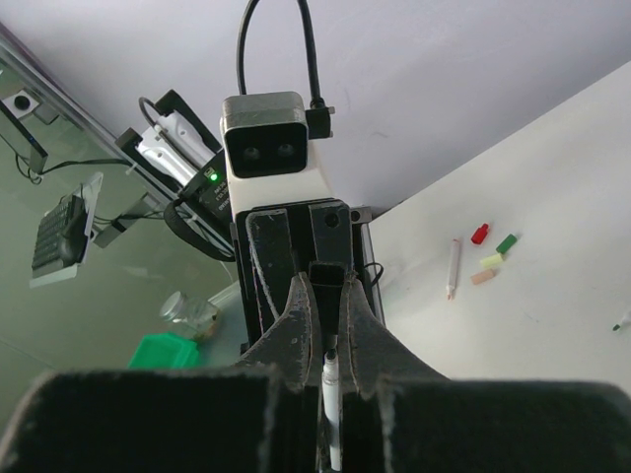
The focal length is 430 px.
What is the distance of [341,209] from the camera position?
22.0cm

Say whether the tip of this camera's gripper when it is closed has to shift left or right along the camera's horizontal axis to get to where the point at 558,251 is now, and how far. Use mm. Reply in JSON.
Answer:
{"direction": "right", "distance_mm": 306}

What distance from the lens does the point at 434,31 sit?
0.721 meters

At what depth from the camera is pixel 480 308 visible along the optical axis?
0.549 metres

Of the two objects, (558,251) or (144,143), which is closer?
(144,143)

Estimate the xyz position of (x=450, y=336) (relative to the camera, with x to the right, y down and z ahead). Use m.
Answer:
(0.178, 0.132, 0.552)

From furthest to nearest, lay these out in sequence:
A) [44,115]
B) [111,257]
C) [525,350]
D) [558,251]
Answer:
[111,257] → [44,115] → [558,251] → [525,350]

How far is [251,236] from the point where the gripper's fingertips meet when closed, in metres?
0.078

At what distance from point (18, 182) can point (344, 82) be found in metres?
0.882

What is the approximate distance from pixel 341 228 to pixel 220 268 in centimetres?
99.8

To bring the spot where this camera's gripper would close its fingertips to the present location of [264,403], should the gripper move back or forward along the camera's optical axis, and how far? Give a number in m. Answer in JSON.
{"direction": "back", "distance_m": 0.116}

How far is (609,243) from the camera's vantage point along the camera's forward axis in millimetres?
486

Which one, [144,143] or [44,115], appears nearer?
[144,143]

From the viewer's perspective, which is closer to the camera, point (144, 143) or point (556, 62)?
point (144, 143)

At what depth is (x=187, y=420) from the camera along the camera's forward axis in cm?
3.3

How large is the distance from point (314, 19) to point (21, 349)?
4.788 ft

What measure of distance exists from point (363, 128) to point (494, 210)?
12.05 inches

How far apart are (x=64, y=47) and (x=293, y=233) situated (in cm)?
76.0

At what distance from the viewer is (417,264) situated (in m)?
0.688

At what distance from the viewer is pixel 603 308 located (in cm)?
44.1

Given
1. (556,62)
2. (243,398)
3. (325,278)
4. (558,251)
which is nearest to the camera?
(243,398)

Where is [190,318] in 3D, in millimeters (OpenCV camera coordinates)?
(-276, 183, 961)

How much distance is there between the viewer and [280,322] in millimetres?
101

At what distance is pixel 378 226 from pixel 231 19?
45.3cm

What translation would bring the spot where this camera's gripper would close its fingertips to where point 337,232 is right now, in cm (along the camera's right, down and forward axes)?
(0.6, -1.9, 6.9)

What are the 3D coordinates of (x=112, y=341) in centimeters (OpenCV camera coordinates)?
(-68.4, 35.6, 146.8)

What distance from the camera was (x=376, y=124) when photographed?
0.823 metres
